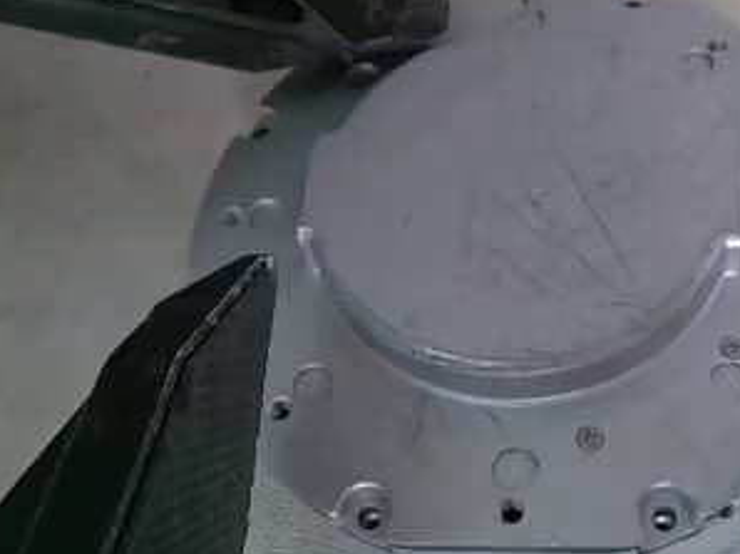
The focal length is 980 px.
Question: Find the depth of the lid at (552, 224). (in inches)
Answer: 4.3

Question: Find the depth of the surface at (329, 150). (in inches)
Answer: 4.7

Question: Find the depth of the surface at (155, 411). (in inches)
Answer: 3.1

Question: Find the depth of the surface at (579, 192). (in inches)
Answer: 4.4

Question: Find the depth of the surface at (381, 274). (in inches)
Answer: 4.4

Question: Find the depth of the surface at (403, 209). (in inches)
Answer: 4.5

